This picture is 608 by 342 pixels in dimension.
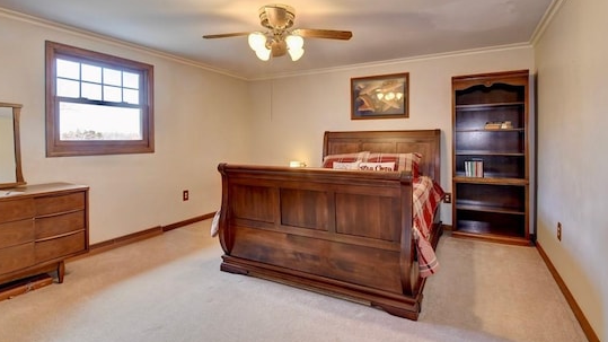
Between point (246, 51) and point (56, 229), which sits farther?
point (246, 51)

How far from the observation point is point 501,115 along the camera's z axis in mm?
4098

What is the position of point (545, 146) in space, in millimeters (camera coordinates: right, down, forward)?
(2280, -238, 3224)

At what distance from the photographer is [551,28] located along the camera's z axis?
2935 millimetres

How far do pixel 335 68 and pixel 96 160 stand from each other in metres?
3.30

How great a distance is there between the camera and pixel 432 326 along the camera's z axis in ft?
6.93

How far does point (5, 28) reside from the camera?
8.73ft

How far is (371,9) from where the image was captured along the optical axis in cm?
272

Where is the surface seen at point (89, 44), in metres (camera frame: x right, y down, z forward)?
(-2.18, -1.28, 3.25)

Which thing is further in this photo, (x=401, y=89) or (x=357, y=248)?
(x=401, y=89)

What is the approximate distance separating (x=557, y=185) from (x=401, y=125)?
201 cm

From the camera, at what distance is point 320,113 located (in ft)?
16.5

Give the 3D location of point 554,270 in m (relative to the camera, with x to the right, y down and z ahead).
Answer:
(2.04, 0.81, 2.82)

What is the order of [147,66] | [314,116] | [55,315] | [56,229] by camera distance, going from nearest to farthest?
[55,315] < [56,229] < [147,66] < [314,116]

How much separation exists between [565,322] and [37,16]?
4575mm

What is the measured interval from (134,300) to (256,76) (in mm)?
3976

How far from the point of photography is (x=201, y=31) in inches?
125

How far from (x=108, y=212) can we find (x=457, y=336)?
3.39 meters

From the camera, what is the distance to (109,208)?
3515 mm

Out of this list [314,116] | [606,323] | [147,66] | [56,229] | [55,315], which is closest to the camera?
[606,323]

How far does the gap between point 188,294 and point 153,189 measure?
1.93m

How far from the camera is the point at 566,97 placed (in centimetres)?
250
